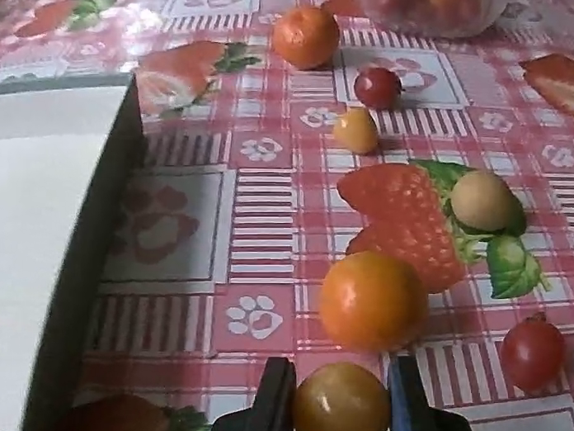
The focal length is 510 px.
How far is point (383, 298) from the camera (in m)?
0.157
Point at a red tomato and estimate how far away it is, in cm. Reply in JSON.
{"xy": [533, 354], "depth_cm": 16.0}
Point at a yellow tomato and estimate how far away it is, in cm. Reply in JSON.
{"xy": [355, 129], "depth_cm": 24.0}
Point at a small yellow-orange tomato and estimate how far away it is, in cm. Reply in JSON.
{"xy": [341, 408], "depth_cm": 10.8}
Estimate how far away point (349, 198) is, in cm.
22.8
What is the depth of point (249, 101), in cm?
27.5
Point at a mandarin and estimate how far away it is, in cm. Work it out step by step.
Pixel: (306, 38)
Endpoints: (270, 38), (340, 38)
Size in pixels = 340 - 270 = 70 px
Physical size: about 4.2 cm
Depth = focal length * physical size / size in pixels = 510 * 4.2 / 70 = 30.6 cm
